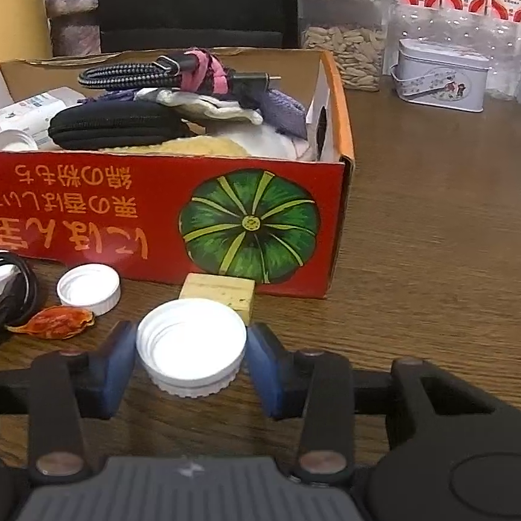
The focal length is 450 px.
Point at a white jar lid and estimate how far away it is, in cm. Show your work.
Location: (191, 350)
Opposite edges: (191, 298), (191, 397)
Size in pixels = 397 - 298 = 99 px
Physical size: about 3.5 cm
Distance = focal length * physical size / size in pixels = 450 * 3.5 / 99 = 15.9 cm
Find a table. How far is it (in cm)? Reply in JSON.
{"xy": [465, 254], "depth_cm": 22.1}
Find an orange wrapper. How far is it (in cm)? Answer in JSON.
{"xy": [59, 321], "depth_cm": 18.8}
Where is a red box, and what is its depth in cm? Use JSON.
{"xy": [87, 205], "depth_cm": 19.9}
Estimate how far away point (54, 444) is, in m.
0.06
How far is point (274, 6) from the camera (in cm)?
47.2
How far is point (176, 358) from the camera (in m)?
0.15
